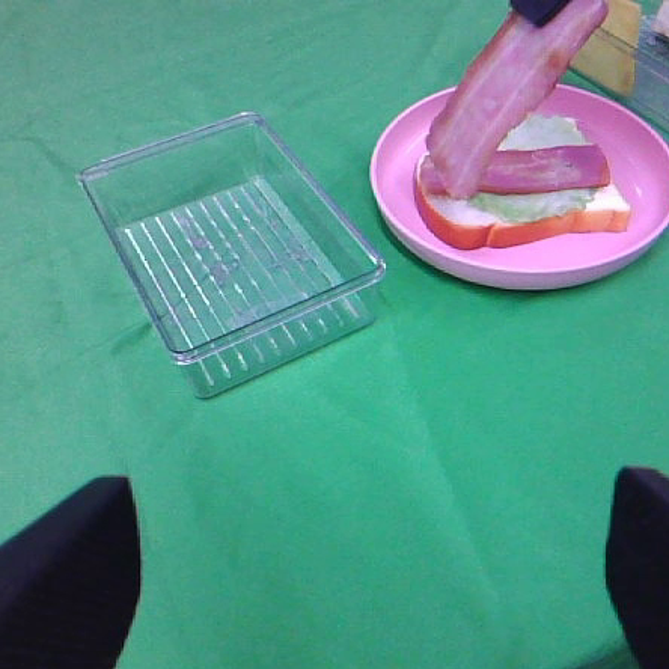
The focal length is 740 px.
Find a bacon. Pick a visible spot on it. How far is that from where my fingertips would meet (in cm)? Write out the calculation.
Where the fingertips would meet: pixel (370, 524), depth ≈ 12.1 cm
Bacon: pixel (522, 61), depth ≈ 42.6 cm
Ahead = object depth - fingertip depth = 42.6 - 12.1 = 30.5 cm
Right of the fingertips ≈ 8.6 cm
Down from the fingertips ≈ -18.4 cm
Distance = √(ahead² + right² + down²) = √(30.5² + 8.6² + (-18.4)²) = 36.6 cm
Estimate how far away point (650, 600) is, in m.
0.107
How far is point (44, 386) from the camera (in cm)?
44.5
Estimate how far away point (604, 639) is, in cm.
34.4
